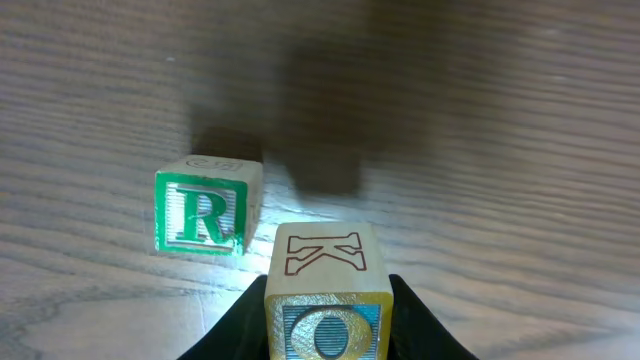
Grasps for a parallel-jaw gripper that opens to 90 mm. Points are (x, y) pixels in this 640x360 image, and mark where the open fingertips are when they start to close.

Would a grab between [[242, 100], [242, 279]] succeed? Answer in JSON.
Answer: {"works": true}

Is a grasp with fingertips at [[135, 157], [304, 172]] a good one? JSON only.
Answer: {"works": true}

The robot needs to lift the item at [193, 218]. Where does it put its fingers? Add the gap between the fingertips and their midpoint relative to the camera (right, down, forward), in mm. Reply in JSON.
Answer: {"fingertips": [[152, 190], [287, 199]], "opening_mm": 53, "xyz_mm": [-40, 6, 128]}

